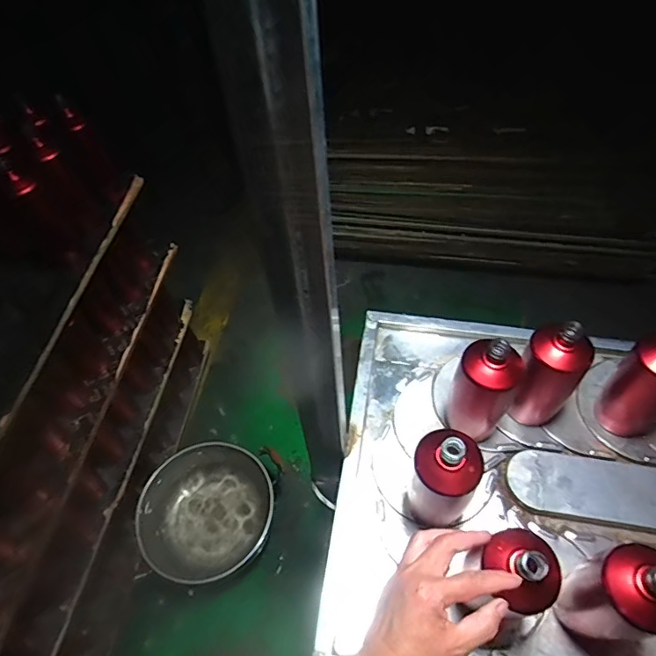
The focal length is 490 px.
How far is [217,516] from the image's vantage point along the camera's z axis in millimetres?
1255

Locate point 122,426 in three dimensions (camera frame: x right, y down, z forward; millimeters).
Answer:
(-475, 229, 1135)

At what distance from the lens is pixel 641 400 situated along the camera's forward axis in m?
0.69

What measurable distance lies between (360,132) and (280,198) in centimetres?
123.2

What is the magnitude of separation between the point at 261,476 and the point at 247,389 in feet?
1.56

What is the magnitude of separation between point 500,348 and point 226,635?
130.9 centimetres

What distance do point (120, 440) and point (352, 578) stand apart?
716 mm

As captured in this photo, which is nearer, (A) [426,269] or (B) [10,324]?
(B) [10,324]

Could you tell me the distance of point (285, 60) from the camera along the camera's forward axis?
283 mm

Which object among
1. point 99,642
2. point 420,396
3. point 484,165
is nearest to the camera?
point 420,396

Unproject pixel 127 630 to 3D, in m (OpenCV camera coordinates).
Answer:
(-0.564, 0.850, 1.379)

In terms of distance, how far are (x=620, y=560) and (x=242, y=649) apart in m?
1.30

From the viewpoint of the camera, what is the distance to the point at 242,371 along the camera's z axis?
165.8 cm

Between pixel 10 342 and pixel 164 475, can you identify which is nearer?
pixel 10 342

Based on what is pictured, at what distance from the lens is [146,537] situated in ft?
3.77

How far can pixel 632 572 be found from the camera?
482 mm

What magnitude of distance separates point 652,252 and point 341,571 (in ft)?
4.74

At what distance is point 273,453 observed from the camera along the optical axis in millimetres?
1262

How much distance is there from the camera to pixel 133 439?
1160 mm

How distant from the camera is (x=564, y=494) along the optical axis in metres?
0.67

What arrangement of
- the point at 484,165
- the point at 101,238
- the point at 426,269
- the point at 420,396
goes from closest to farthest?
the point at 420,396 < the point at 101,238 < the point at 484,165 < the point at 426,269

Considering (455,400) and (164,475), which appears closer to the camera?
(455,400)

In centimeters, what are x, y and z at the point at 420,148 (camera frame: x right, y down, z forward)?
(26.9, -52.1, 142.3)
